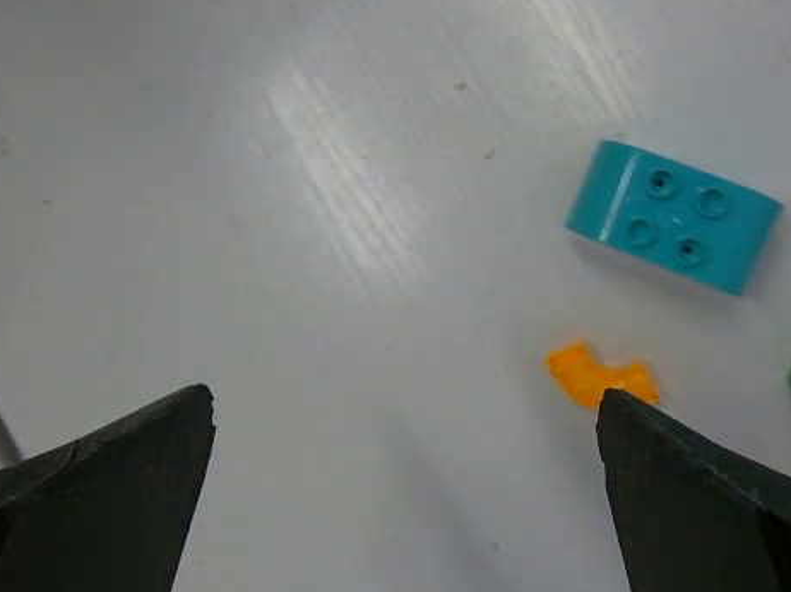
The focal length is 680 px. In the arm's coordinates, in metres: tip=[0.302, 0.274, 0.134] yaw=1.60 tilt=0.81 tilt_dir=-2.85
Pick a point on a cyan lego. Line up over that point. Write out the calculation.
Cyan lego: pixel (646, 204)
Where the gripper would land: (497, 337)
Gap right in the image ~ 0.052 m
Gap up in the image ~ 0.048 m
Image right, in the arm's axes = (cos(yaw), sin(yaw)) = (cos(1.60), sin(1.60)) = (-0.029, 1.000)
Image up, in the arm's axes = (-sin(yaw), cos(yaw)) = (-1.000, -0.029)
Move = gap right * image right + gap up * image up = 0.052 * (-0.029, 1.000) + 0.048 * (-1.000, -0.029) = (-0.050, 0.051) m
New position = tip + move = (0.302, 0.274) + (-0.050, 0.051) = (0.252, 0.325) m
Length of the move = sqrt((-0.050)**2 + 0.051**2) = 0.071 m
Already lined up (within 0.02 m)? 0.071 >= 0.02, so no
